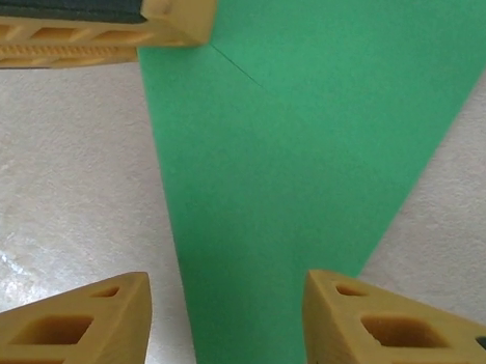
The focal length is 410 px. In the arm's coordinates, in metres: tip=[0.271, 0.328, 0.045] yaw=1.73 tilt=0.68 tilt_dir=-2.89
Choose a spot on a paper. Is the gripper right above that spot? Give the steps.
Paper: at (342, 52)
Going straight down, the gripper lands at: (236, 275)
Offset right in the picture ≈ 0.034 m
Offset up in the picture ≈ 0.069 m
Picture right, in the arm's axes = (cos(yaw), sin(yaw)) = (cos(1.73), sin(1.73)) = (-0.159, 0.987)
Picture up, in the arm's axes = (-sin(yaw), cos(yaw)) = (-0.987, -0.159)
Move = offset right * picture right + offset up * picture up = 0.034 * (-0.159, 0.987) + 0.069 * (-0.987, -0.159) = (-0.074, 0.023) m
New position = tip + move = (0.271, 0.328) + (-0.074, 0.023) = (0.197, 0.351) m
Distance to move = sqrt((-0.074)^2 + 0.023^2) = 0.077 m
Lined up (within 0.02 m)? 0.077 >= 0.02, so no
